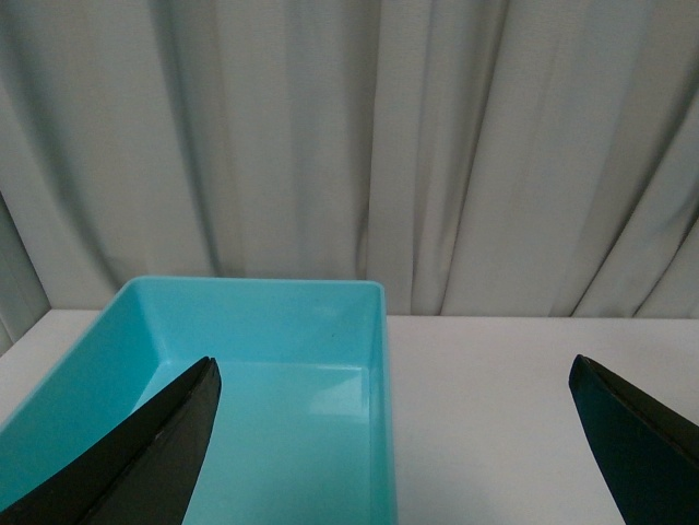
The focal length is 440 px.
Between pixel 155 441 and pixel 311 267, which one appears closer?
pixel 155 441

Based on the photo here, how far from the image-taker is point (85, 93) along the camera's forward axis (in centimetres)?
40.0

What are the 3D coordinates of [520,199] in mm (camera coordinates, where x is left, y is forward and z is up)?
(-172, 437, 69)

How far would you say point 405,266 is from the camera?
0.484 meters

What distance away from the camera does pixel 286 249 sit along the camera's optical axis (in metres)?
0.474

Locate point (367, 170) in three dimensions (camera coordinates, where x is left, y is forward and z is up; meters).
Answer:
(-0.018, 0.436, 0.098)

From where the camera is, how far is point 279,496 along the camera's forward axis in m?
0.338

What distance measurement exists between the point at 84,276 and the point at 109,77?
242 millimetres

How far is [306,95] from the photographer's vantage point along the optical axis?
38.6 cm

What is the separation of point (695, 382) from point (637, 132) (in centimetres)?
27.1

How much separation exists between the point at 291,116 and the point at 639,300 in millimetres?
464

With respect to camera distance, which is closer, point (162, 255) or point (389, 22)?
point (389, 22)

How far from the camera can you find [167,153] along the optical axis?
1.346ft

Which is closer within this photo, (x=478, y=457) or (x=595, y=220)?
(x=478, y=457)

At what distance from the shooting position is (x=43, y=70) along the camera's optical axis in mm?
392

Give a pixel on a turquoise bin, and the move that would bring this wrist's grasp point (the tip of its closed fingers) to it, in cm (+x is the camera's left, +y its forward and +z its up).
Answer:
(165, 329), offset (19.7, 34.3, -4.1)

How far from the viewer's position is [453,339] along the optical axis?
0.507 metres

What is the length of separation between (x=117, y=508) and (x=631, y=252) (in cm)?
53.7
